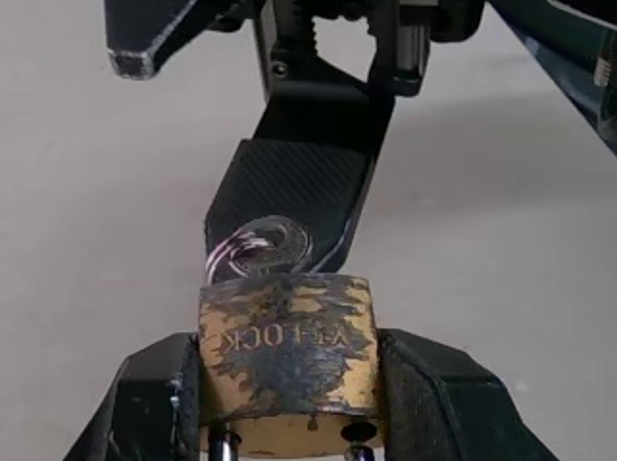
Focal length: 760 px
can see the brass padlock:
true
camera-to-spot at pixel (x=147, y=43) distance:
10 cm
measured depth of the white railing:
no white railing visible
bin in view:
false
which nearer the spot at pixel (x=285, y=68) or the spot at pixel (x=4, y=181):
the spot at pixel (x=285, y=68)
